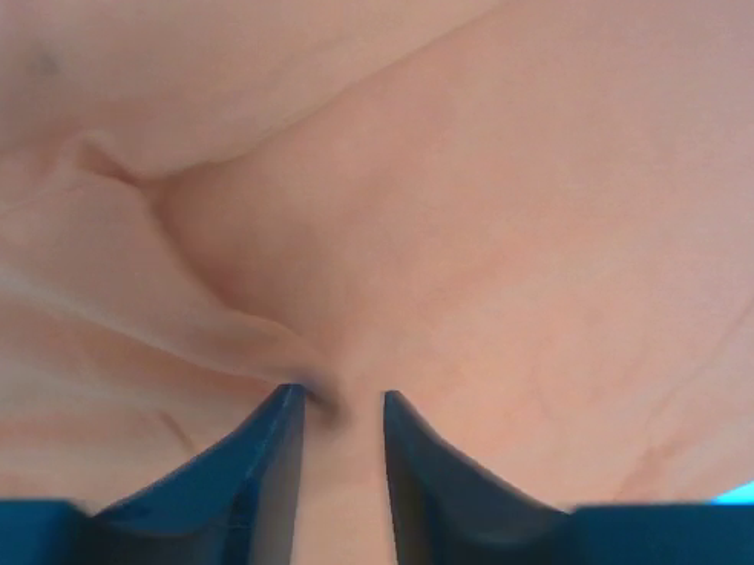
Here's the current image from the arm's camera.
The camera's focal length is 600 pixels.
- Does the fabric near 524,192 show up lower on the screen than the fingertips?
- No.
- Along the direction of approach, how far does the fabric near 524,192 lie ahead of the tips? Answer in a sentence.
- In the pointing direction, the distance still to close between the jaws and the fabric near 524,192 is 6.0 cm.
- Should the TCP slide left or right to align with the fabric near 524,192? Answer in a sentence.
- The side of the gripper that the fabric near 524,192 is on is the right.
